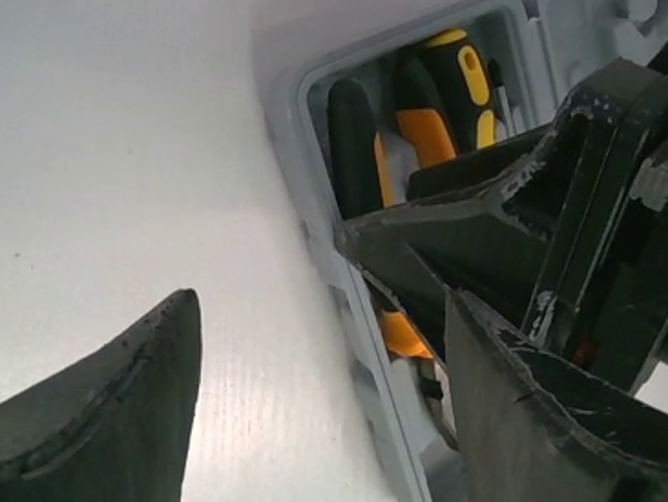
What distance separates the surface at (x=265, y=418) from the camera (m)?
0.263 m.
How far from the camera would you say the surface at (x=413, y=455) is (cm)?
The depth is 28.2 cm.
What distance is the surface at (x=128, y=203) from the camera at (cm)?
Depth: 22.3 cm.
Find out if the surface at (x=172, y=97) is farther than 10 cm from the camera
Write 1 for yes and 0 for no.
1
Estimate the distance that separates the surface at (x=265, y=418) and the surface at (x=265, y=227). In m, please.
Estimated: 0.071 m.
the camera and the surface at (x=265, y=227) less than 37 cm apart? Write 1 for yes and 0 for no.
1
